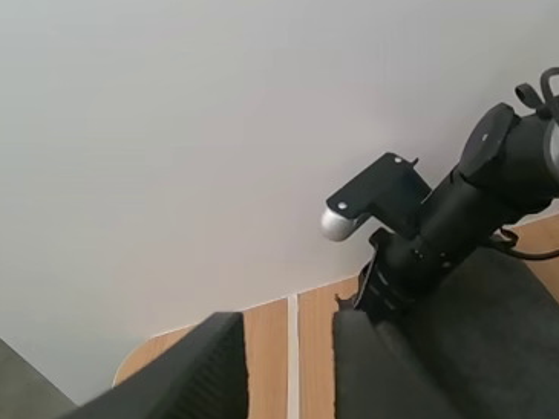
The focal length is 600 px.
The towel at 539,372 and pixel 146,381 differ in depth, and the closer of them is pixel 146,381.
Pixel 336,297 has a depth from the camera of 24.5 inches.
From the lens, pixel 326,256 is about 25.6 inches away.
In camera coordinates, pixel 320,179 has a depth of 23.2 inches.
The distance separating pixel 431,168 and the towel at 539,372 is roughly 8.4 inches.
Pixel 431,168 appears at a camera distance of 22.7 inches.
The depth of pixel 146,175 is 23.2 inches.
